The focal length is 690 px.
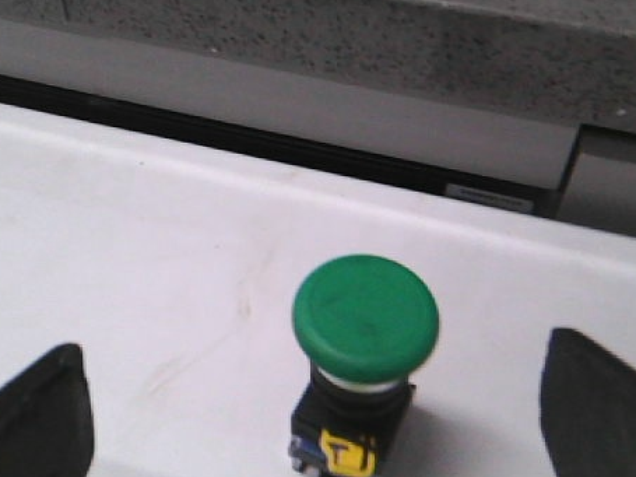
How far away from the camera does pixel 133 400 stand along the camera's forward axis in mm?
239

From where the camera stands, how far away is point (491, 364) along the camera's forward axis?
10.11 inches

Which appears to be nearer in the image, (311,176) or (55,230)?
(55,230)

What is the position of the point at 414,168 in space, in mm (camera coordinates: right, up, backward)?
(46, 33, -325)

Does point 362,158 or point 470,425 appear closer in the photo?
point 470,425

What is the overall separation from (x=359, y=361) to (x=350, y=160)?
17.2cm

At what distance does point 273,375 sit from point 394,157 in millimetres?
127

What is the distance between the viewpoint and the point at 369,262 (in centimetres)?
18.9

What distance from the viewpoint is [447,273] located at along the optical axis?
285 mm

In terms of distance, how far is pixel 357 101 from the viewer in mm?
305

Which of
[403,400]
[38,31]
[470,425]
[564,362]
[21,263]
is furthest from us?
[38,31]

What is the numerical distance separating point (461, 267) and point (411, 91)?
7.6 centimetres

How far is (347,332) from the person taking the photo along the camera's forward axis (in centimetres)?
17.5

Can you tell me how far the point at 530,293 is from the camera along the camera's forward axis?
0.918ft

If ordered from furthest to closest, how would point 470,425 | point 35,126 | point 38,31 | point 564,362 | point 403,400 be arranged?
point 35,126 > point 38,31 > point 470,425 > point 403,400 > point 564,362

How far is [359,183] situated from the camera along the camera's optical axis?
0.319 meters

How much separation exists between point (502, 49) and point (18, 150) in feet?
0.746

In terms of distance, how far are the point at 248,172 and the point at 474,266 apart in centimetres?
11.2

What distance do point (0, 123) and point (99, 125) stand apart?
0.157ft

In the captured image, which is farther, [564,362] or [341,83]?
[341,83]

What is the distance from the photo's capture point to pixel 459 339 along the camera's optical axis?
0.264 m

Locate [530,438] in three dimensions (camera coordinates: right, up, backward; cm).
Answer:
(7.1, -6.7, -23.8)

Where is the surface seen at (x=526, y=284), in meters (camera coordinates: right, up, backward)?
(0.084, -0.019, -0.283)
